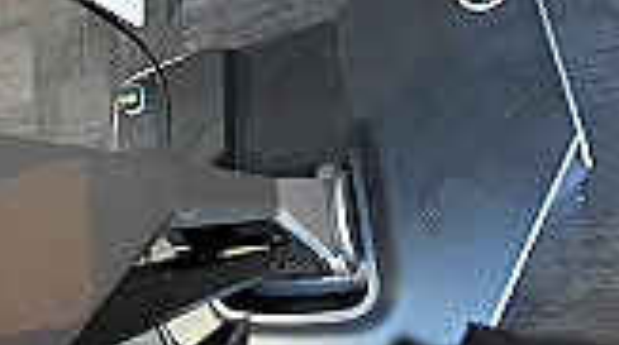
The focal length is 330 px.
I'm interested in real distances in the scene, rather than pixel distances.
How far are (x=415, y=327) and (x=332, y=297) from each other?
4.22 inches

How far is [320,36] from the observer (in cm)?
52.6

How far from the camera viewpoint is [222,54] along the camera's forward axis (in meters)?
0.533

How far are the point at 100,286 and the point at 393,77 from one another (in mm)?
396

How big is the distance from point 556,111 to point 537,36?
9.1cm

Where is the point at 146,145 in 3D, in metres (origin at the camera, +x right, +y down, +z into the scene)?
(-0.273, -0.045, 0.545)

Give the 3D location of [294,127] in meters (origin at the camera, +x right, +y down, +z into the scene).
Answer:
(-0.023, -0.067, 0.490)

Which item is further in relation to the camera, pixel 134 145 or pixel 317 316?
pixel 134 145

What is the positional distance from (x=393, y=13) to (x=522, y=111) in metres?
0.204

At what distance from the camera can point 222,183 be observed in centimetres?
19.1

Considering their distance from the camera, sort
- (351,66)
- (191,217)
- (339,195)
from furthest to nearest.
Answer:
(351,66), (339,195), (191,217)

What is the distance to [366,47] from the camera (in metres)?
0.448

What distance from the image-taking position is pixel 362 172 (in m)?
0.413

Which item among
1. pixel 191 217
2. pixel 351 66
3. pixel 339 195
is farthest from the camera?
pixel 351 66

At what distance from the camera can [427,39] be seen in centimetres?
42.1

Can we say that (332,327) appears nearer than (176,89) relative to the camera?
Yes

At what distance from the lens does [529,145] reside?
0.360 metres

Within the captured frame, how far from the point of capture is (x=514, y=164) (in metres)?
0.361

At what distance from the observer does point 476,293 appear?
34.7 centimetres

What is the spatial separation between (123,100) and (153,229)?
0.516m

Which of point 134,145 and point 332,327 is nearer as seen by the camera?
point 332,327

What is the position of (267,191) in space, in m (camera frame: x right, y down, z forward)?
(-0.030, 0.014, 0.240)

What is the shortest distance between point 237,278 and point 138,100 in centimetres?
46.6
